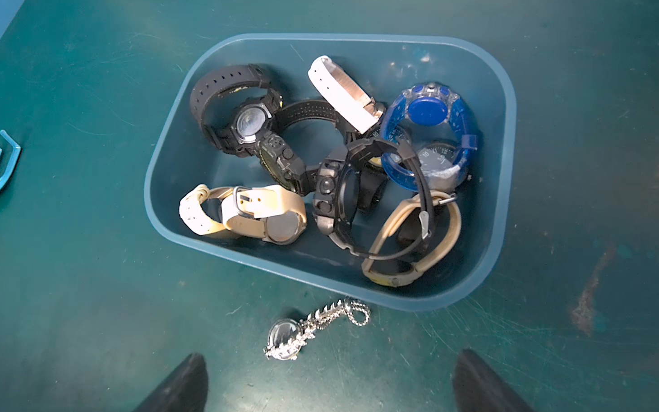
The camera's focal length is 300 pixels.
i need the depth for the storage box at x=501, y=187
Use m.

Somewhere near 0.171 m.

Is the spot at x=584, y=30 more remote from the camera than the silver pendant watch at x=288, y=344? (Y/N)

Y

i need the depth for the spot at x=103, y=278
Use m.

It's about 0.289 m away.

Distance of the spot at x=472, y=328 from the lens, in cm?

Close to 21.1 cm.

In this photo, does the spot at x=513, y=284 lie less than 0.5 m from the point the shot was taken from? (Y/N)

Y

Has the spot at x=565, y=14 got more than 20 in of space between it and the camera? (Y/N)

N

